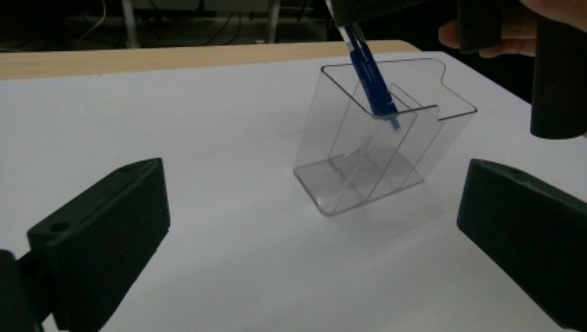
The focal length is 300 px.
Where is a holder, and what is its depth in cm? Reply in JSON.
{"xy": [370, 155], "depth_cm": 20.3}
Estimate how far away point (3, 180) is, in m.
0.214
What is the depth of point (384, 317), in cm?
19.7
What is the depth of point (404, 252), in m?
0.236
